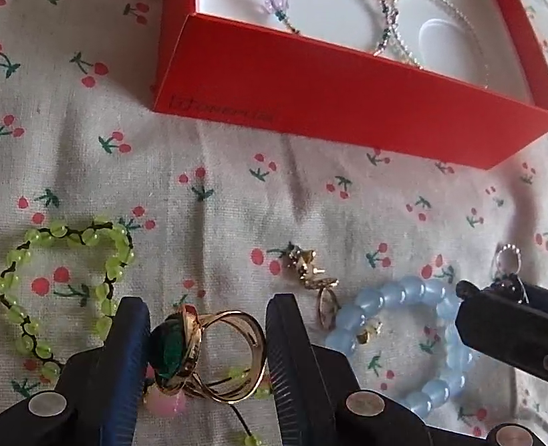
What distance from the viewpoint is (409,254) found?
20.5 centimetres

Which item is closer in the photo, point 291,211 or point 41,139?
point 41,139

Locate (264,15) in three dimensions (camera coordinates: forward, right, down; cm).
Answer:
(17.1, -0.2, -7.7)

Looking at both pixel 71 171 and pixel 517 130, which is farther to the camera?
pixel 517 130

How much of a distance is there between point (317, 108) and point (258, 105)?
0.022m

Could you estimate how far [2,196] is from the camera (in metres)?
0.144

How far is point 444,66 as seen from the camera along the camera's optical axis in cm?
20.9

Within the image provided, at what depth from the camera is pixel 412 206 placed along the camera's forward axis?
0.699 feet

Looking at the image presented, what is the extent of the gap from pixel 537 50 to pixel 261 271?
17.6 cm

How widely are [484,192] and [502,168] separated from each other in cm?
2.5

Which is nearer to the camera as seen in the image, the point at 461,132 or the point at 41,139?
the point at 41,139

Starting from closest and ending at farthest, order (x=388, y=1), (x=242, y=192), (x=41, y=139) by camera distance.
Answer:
(x=41, y=139) < (x=242, y=192) < (x=388, y=1)

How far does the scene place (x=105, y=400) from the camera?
0.079m

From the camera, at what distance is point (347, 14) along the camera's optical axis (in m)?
0.189

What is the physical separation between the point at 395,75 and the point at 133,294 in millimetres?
117

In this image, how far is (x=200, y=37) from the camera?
0.142m

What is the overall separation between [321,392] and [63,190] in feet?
0.368

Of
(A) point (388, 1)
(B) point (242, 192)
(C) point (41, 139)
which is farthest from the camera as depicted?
(A) point (388, 1)

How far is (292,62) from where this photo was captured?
0.156 m

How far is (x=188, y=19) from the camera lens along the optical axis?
13.5 centimetres

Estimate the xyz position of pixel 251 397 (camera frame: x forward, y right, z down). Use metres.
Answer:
(0.159, -0.006, 0.059)

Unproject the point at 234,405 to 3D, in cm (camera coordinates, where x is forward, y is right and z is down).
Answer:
(15.6, -1.2, 6.1)

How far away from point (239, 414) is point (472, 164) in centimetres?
16.7
